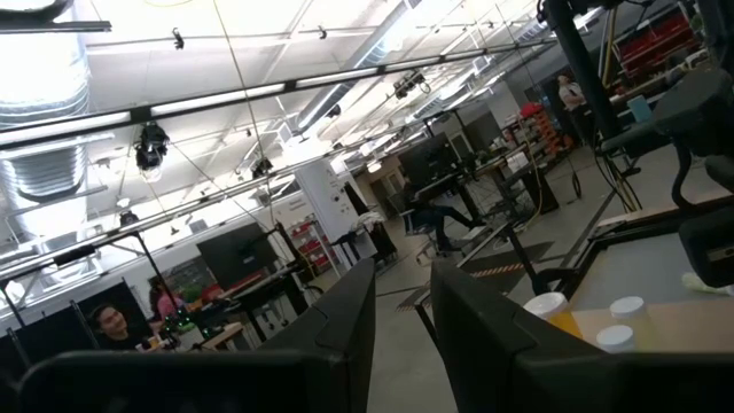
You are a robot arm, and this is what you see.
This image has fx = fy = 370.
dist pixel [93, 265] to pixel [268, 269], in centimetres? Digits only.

186

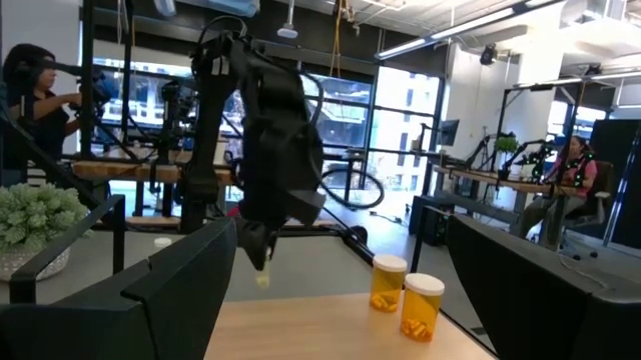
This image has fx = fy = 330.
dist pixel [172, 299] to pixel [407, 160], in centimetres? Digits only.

465

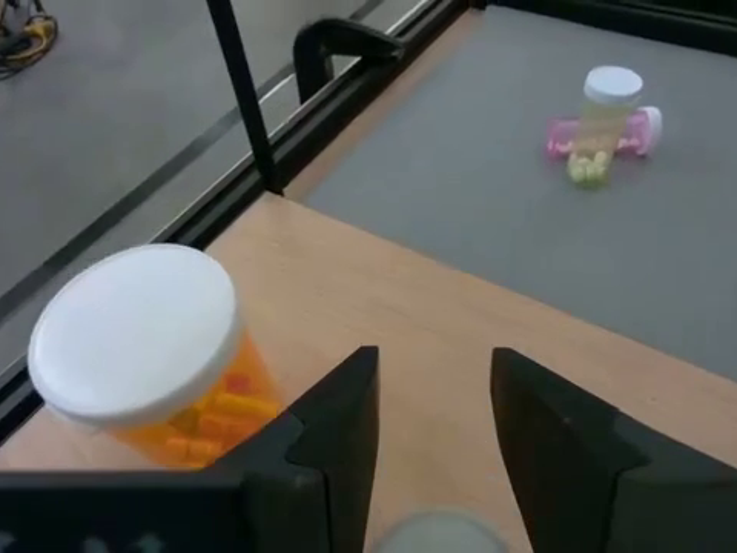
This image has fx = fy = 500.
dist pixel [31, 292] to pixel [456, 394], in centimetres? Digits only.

164

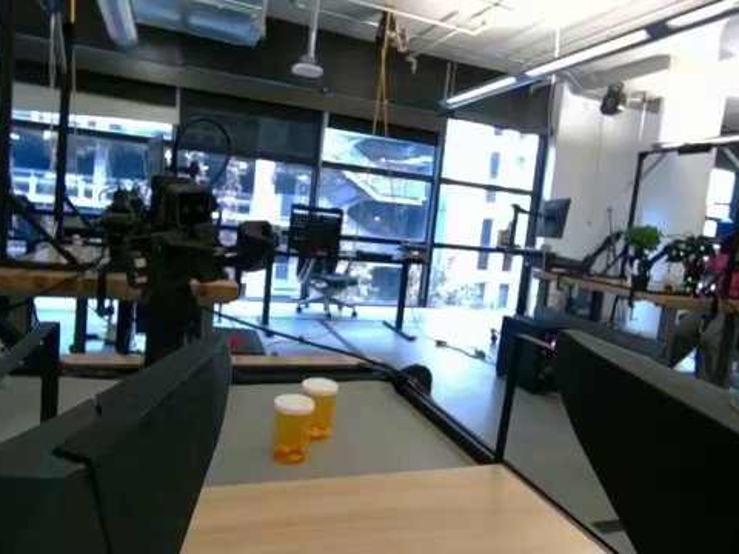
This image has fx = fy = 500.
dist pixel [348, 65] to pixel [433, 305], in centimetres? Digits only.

223

